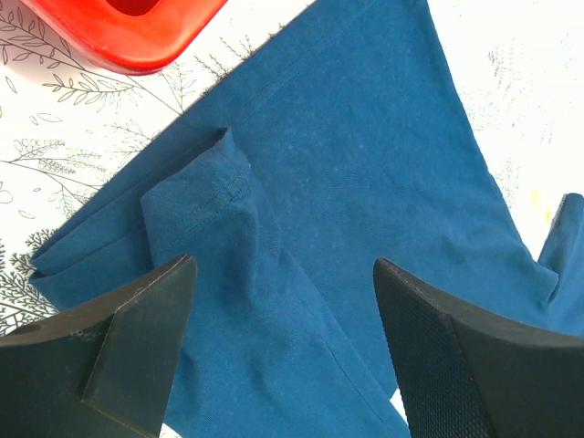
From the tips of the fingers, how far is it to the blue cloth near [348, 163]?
The straight-line distance between the gripper tips and the blue cloth near [348, 163] is 4.8 inches.
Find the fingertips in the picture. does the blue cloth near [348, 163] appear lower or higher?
The blue cloth near [348, 163] is higher in the picture.
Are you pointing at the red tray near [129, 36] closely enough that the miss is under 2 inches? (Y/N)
N
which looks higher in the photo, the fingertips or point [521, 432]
In the photo, the fingertips appear higher than point [521, 432].
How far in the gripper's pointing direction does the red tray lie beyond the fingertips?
Moving straight along its axis, the tool tip reaches the level of the red tray after 1.0 inches.
